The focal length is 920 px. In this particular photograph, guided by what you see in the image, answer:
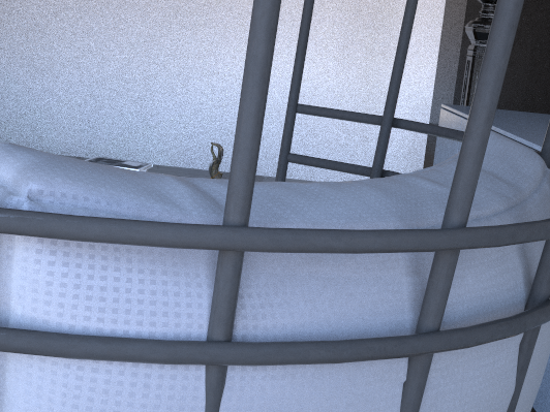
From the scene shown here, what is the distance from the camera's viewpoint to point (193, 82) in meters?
6.93

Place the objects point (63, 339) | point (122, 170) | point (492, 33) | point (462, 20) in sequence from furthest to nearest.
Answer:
point (462, 20) > point (122, 170) > point (492, 33) > point (63, 339)

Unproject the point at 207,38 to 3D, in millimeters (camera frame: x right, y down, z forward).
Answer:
(-512, -1267, 6865)

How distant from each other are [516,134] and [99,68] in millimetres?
4066

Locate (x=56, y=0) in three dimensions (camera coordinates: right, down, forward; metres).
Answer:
(-1.65, -1.55, 6.78)

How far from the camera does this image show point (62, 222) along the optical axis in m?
0.39

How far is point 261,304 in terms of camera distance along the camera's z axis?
17.7 inches

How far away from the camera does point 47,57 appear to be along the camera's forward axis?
6.86 m

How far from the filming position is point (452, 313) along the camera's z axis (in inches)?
20.5

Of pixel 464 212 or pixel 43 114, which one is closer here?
pixel 464 212

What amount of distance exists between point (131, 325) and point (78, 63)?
6.71 metres

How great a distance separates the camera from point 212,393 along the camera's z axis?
1.44 ft

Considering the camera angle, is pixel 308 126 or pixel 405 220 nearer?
pixel 405 220

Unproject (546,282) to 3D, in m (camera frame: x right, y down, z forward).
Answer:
(0.16, 0.05, 0.57)

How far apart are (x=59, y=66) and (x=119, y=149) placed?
0.78 meters

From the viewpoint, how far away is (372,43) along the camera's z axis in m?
6.91

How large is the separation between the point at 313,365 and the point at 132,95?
21.8 feet

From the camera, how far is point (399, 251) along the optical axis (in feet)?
1.44

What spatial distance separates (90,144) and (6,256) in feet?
22.1

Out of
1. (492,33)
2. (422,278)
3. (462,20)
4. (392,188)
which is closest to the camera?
(492,33)

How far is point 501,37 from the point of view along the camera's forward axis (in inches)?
17.2

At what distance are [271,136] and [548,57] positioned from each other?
3.52 meters

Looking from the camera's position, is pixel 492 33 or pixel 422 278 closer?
pixel 492 33
